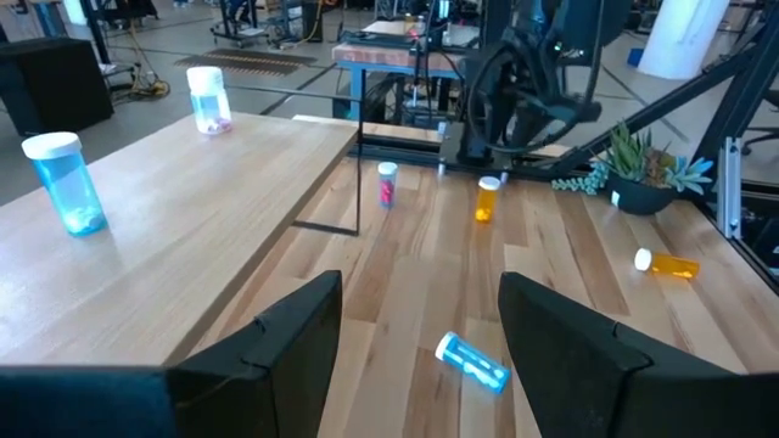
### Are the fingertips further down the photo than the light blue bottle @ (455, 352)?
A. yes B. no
B

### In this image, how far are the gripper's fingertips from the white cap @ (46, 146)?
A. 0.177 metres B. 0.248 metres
B

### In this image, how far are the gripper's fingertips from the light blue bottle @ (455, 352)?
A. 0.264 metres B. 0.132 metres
A

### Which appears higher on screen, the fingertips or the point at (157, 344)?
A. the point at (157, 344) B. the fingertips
B

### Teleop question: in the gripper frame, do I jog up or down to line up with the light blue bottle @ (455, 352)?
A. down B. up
A

